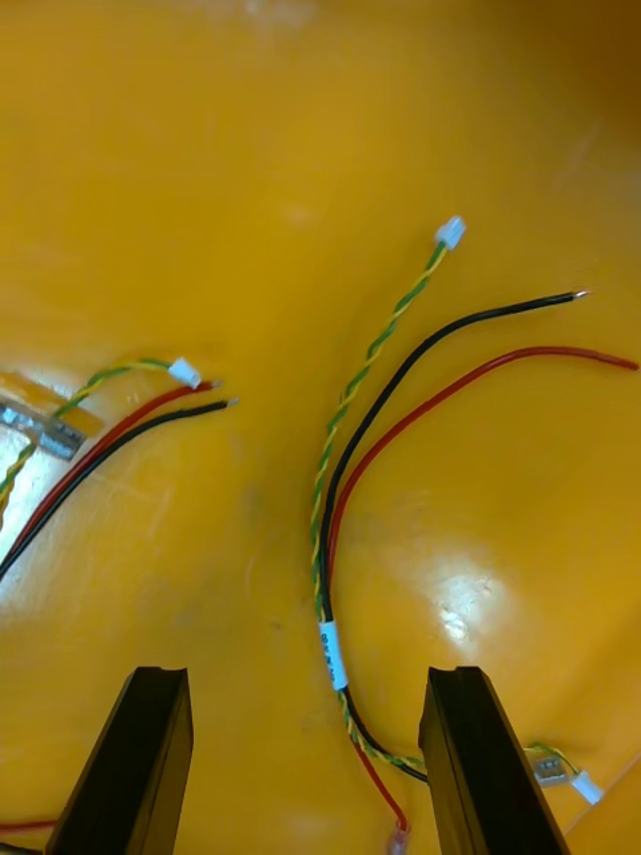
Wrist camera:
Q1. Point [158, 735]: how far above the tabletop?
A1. ~4.9 centimeters

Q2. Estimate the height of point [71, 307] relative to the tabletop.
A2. ~0.0 centimeters

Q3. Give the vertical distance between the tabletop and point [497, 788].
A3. ~6.2 centimeters

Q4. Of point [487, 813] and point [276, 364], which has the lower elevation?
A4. Point [276, 364]

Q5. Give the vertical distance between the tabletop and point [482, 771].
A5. ~6.0 centimeters

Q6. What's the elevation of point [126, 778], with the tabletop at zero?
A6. ~5.7 centimeters

